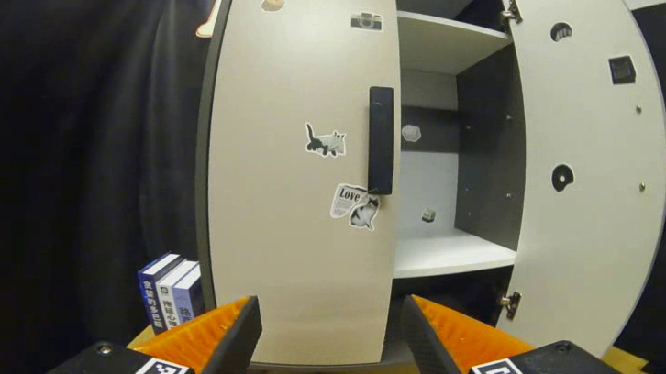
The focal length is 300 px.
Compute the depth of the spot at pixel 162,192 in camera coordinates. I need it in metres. 0.836 m
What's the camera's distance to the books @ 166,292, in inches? 16.6 in
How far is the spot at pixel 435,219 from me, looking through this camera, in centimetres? 74.2 cm
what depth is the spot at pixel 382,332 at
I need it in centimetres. 39.6 cm
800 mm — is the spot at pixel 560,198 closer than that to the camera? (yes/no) yes
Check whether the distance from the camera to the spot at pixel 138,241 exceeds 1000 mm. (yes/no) no
